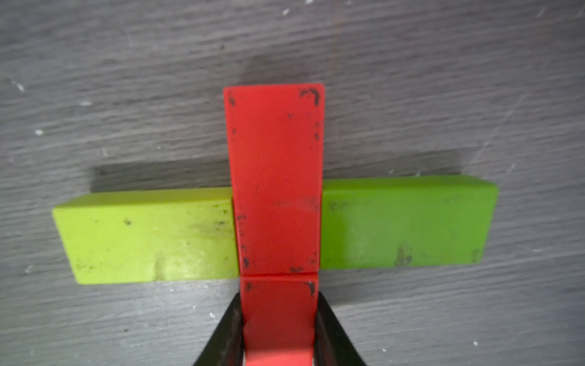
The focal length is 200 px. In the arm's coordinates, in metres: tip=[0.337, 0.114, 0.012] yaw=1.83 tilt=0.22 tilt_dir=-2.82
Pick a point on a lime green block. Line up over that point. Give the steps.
Lime green block: at (405, 220)
Spot straight below the gripper: (283, 301)
Error right in the image ≈ 0.044 m
Error up in the image ≈ 0.043 m
Image right, in the arm's axes = (cos(yaw), sin(yaw)) = (cos(1.83), sin(1.83)) = (-0.256, 0.967)
Image up, in the arm's axes = (-sin(yaw), cos(yaw)) = (-0.967, -0.256)
Move = error right × image right + error up × image up = 0.044 × (-0.256, 0.967) + 0.043 × (-0.967, -0.256) = (-0.053, 0.032) m
Goal = tip + move = (0.337, 0.114) + (-0.053, 0.032) = (0.284, 0.146) m
Length of the move = √((-0.053)² + 0.032²) = 0.062 m
Lined up before moving (within 0.02 m)? 0.062 ≥ 0.02, so no
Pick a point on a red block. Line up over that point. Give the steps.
Red block: at (287, 196)
Spot straight below the gripper: (283, 301)
Error right in the image ≈ 0.002 m
Error up in the image ≈ 0.053 m
Image right, in the arm's axes = (cos(yaw), sin(yaw)) = (cos(1.83), sin(1.83)) = (-0.256, 0.967)
Image up, in the arm's axes = (-sin(yaw), cos(yaw)) = (-0.967, -0.256)
Move = error right × image right + error up × image up = 0.002 × (-0.256, 0.967) + 0.053 × (-0.967, -0.256) = (-0.052, -0.012) m
Goal = tip + move = (0.337, 0.114) + (-0.052, -0.012) = (0.285, 0.102) m
Length of the move = √((-0.052)² + (-0.012)²) = 0.053 m
Lined up before moving (within 0.02 m)? 0.053 ≥ 0.02, so no
